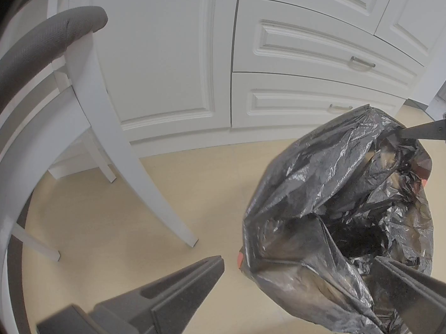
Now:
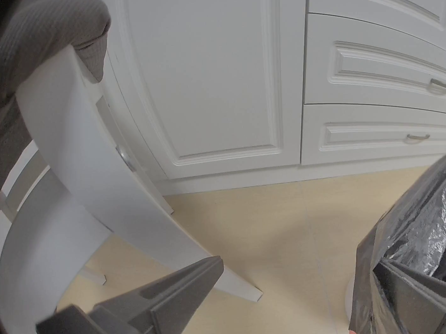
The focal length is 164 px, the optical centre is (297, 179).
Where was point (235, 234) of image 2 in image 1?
[172, 191]
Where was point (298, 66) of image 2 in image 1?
[228, 40]
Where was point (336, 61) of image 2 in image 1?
[261, 36]
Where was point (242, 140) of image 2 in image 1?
[178, 104]
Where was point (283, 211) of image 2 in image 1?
[216, 170]
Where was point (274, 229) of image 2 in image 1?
[207, 185]
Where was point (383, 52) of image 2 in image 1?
[306, 31]
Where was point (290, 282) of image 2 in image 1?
[221, 229]
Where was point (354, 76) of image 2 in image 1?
[278, 49]
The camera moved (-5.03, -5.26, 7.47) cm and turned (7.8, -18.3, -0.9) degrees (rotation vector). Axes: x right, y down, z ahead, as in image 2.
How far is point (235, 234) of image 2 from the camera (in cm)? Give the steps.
In image 1: (172, 191)
Lens distortion: too large to triangulate
Depth ≈ 40.4 cm
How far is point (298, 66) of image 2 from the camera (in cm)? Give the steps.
In image 1: (228, 40)
Lens distortion: too large to triangulate
Depth ≈ 28.0 cm
